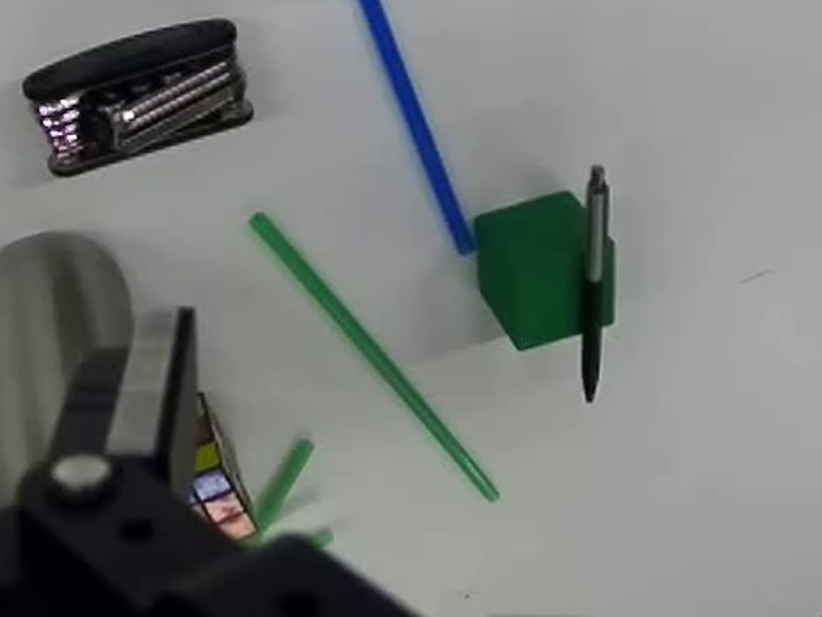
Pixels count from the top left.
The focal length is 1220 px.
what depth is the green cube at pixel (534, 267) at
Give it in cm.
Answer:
56.3
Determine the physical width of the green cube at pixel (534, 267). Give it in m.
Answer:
0.051
